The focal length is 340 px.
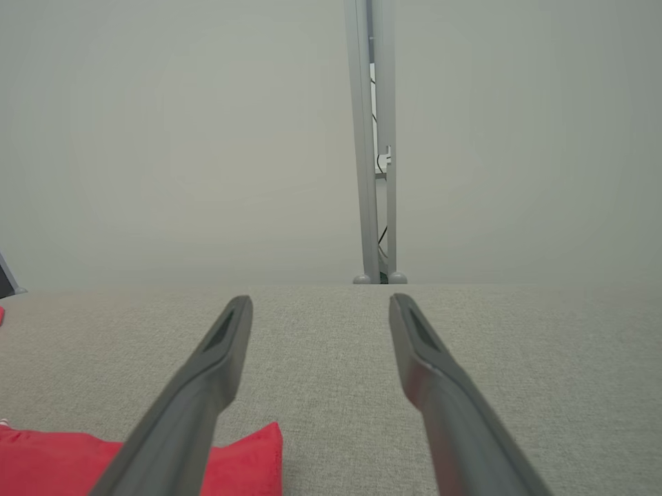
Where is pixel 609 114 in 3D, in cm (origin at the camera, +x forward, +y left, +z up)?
(55.9, -44.0, 21.0)

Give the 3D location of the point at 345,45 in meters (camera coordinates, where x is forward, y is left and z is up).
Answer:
(0.586, -0.022, 0.333)

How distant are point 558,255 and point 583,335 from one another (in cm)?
41.4

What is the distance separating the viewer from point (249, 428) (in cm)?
22.6

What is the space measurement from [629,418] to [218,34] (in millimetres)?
731

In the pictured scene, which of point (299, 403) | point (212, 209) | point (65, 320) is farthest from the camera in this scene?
point (212, 209)

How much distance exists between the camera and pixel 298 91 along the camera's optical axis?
2.039ft

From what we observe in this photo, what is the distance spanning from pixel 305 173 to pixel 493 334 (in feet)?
1.54

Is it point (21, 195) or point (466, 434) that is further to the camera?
point (21, 195)

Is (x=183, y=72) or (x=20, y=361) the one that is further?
(x=183, y=72)

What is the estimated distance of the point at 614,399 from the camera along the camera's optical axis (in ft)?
0.76

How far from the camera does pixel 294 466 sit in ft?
0.65

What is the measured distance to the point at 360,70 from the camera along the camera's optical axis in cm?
60.0

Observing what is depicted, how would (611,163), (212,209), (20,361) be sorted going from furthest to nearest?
(212,209) > (611,163) > (20,361)

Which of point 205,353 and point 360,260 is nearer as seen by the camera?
point 205,353

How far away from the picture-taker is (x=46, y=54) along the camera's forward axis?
65.7cm

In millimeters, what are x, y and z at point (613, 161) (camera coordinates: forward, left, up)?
(582, -465, 142)

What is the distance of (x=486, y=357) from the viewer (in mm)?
278

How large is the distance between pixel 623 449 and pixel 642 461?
0.034 feet

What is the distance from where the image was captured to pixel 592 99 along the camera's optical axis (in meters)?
0.56

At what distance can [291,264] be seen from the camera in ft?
2.45

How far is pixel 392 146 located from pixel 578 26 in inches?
12.32

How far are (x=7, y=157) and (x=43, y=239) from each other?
0.668 feet
